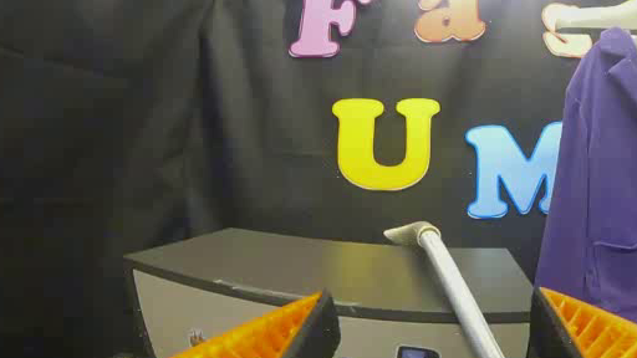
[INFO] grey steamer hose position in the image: (483, 338)
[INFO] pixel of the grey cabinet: (322, 275)
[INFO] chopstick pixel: Not in the image
